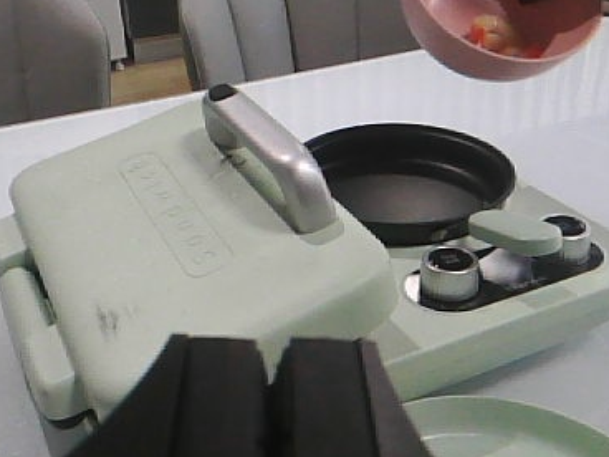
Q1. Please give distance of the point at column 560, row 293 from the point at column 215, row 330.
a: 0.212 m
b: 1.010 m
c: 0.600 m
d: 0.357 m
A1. a

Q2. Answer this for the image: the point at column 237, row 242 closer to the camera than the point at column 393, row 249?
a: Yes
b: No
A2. a

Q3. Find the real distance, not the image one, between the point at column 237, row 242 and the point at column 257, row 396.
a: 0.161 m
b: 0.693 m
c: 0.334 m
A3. c

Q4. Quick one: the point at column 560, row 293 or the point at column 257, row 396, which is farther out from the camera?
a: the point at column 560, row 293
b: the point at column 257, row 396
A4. a

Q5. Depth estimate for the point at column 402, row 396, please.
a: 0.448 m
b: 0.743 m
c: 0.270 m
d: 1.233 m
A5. a

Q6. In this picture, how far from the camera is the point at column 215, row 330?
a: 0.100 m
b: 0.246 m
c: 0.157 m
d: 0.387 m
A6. d

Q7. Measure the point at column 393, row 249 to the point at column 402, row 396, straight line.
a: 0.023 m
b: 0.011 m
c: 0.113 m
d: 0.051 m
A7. c

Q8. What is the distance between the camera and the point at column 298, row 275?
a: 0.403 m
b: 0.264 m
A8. a

